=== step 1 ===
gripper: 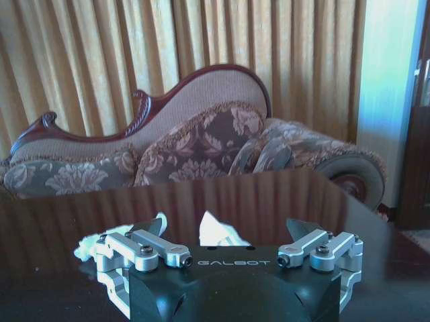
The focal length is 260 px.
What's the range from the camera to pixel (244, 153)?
1.20 m
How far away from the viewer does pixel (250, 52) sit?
2.14 m
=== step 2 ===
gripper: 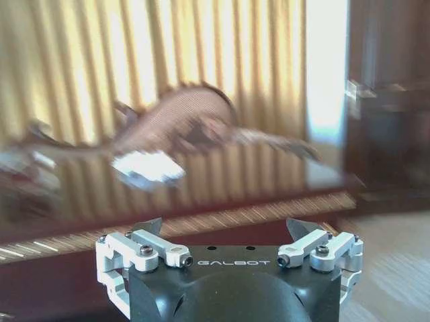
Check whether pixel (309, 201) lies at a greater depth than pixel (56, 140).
nope
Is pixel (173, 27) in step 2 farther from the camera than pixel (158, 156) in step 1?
yep
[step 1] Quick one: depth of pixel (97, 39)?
1.95 m
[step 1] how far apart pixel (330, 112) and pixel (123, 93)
1.78 m
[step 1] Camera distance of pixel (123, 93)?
2.08 m
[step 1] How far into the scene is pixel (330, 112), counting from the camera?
2.33 m
